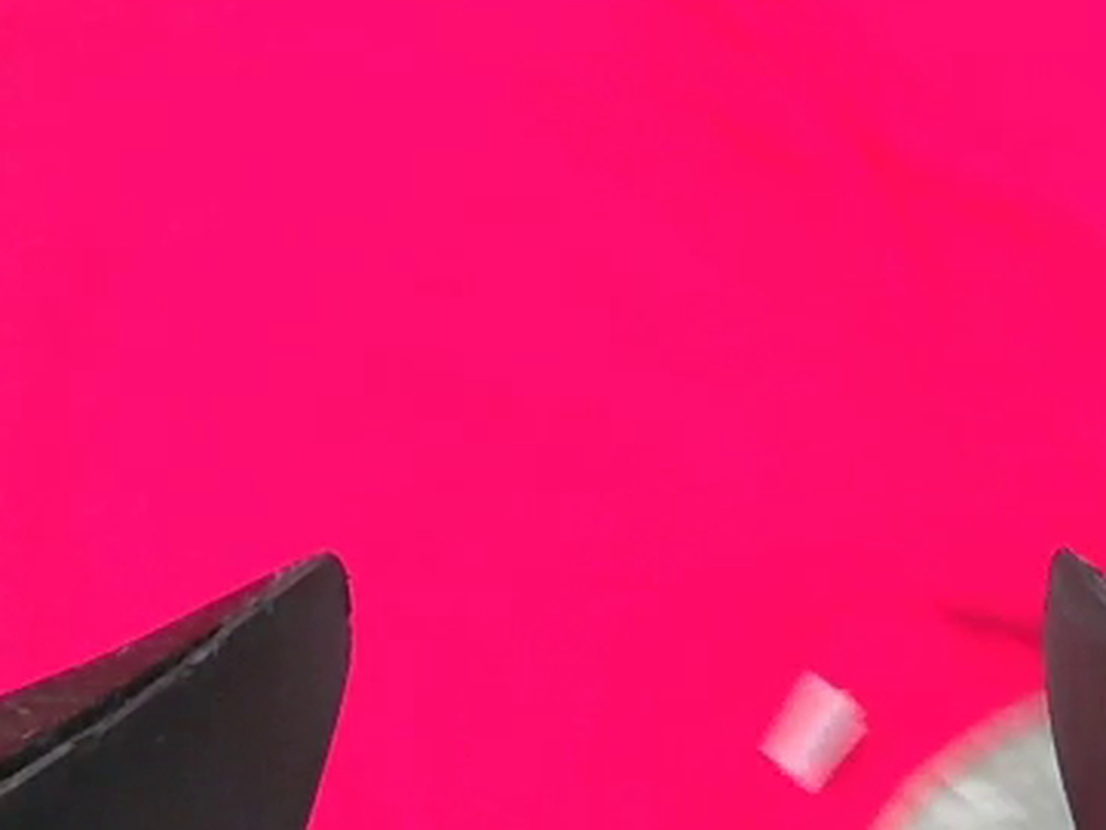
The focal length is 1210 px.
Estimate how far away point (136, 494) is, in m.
0.376
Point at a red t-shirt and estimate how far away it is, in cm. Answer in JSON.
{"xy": [283, 139], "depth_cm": 39.3}
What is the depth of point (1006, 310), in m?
0.373
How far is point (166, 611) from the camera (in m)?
0.369
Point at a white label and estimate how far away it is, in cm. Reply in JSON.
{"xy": [819, 727], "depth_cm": 35.3}
